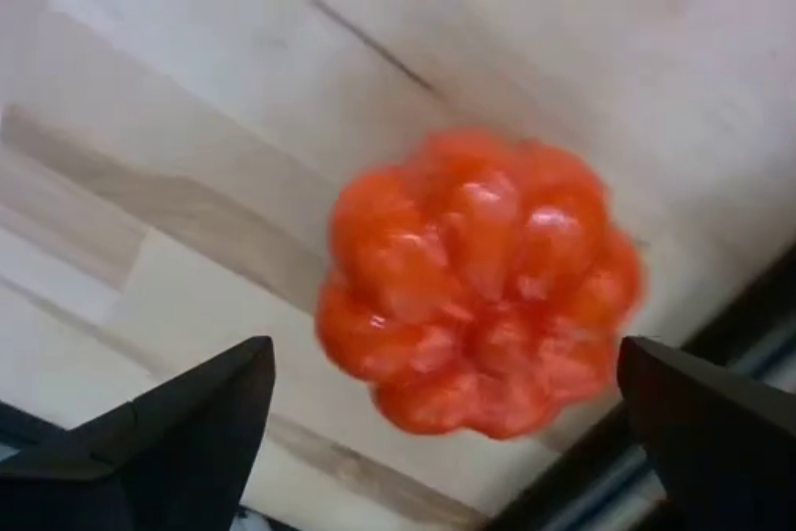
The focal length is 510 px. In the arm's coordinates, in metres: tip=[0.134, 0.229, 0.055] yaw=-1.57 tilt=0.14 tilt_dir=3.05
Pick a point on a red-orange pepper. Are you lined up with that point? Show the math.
Red-orange pepper: at (481, 295)
Where the gripper would land: (459, 347)
Gap right in the image ≈ 0.004 m
Gap up in the image ≈ 0.012 m
Image right, in the arm's axes = (cos(yaw), sin(yaw)) = (cos(-1.57), sin(-1.57)) = (0.001, -1.000)
Image up, in the arm's axes = (-sin(yaw), cos(yaw)) = (1.000, 0.001)
Move = gap right × image right + gap up × image up = 0.004 × (0.001, -1.000) + 0.012 × (1.000, 0.001) = (0.012, -0.004) m
New position = tip + move = (0.134, 0.229) + (0.012, -0.004) = (0.146, 0.225) m
Distance to move = √(0.012² + (-0.004)²) = 0.013 m
Lined up (within 0.02 m)? 0.013 < 0.02, so yes
